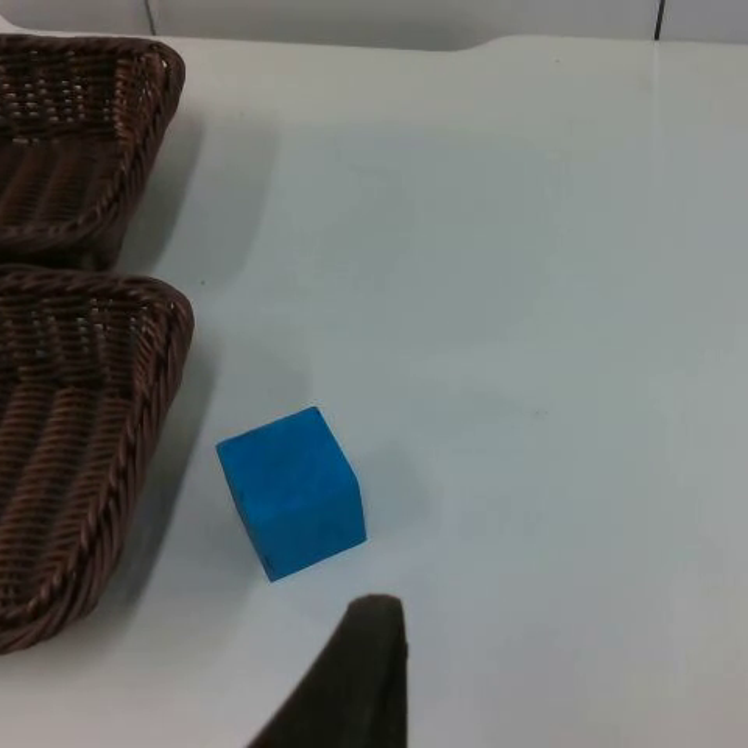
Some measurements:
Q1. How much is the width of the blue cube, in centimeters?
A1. 5.0 centimeters

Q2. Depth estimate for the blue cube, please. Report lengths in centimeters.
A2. 41.3 centimeters

